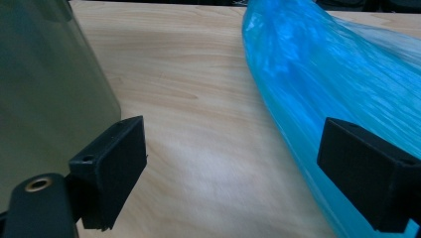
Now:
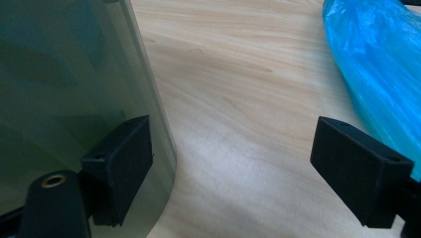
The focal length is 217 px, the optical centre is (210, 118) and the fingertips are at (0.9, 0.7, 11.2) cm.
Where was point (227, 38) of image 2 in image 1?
[152, 61]
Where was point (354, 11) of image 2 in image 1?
[273, 24]
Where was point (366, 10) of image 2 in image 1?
[284, 22]
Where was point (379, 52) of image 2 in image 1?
[300, 70]
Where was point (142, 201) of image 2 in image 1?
out of view
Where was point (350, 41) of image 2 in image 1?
[270, 59]
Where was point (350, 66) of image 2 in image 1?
[271, 90]
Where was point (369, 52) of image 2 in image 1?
[292, 70]
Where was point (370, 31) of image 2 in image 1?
[291, 45]
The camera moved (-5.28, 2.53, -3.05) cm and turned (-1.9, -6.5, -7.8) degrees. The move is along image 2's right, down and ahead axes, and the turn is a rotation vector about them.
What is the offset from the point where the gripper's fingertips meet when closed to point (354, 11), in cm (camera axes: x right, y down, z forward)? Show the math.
Match in image 1: (273, 24)
Lens distortion: small, but the point shifts too little to triangulate reliably
Depth by eye: about 20.2 cm
Right of the camera: about 13.7 cm
Down from the camera: about -10.1 cm
From the fingertips = (right, down, depth) - fingertips = (13.7, -10.1, 20.2) - (0.9, 0.7, 11.2) = (12.8, -10.8, 9.0) cm
Would closing now pinch that exact spot? no
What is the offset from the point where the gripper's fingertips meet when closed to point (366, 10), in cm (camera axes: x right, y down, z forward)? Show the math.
Match in image 1: (284, 22)
Lens distortion: small
Without the rotation = (284, 22) rotated by (1.9, 6.5, 7.8) degrees = (328, 22)
Shift in x = 328 - 366 = -38 px
Pixels from centre = 328 - 210 = 118 px
Depth = (focal length * move right - pixels from centre * move ahead) / shift = (217 * (-5.28) - 118 * (-3.05)) / (-38) = (-1145.76 - (-359.9)) / (-38) = -785.86 / (-38) = 20.7 cm
Right of the camera: about 15.1 cm
Down from the camera: about -10.4 cm
From the fingertips = (right, down, depth) - fingertips = (15.1, -10.4, 20.7) - (0.9, 0.7, 11.2) = (14.2, -11.1, 9.5) cm
Would closing now pinch that exact spot? no
